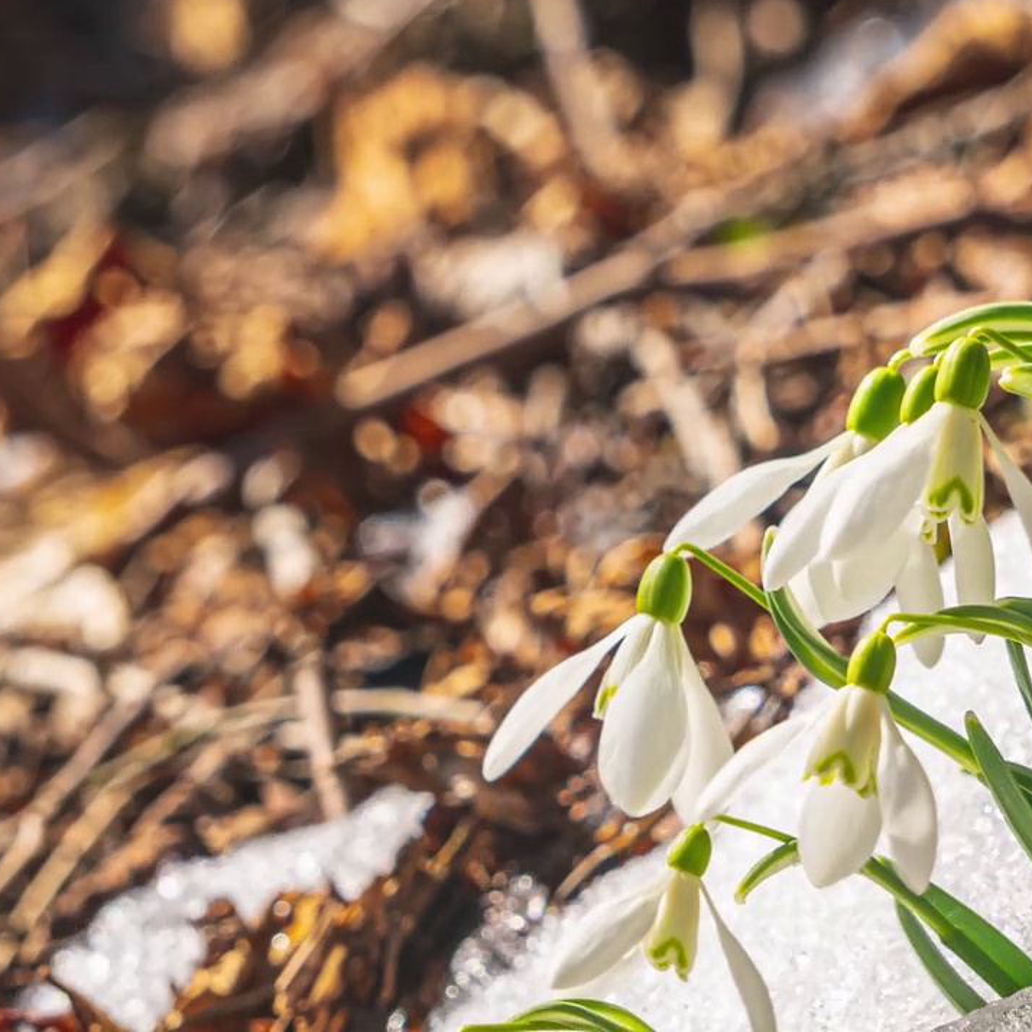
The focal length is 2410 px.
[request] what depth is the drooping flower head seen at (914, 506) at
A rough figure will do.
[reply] 15 inches
